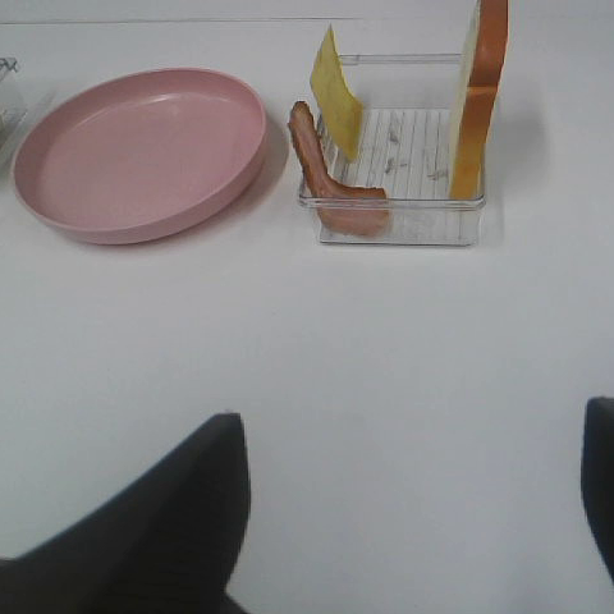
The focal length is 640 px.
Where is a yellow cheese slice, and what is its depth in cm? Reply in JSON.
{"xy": [340, 108], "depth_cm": 53.2}
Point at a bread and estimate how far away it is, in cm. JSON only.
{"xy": [485, 47], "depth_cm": 41.0}
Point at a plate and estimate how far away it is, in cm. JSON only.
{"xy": [141, 156], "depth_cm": 55.2}
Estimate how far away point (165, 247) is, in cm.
49.0
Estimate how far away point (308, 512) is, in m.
0.35
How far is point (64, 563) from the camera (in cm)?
7.2
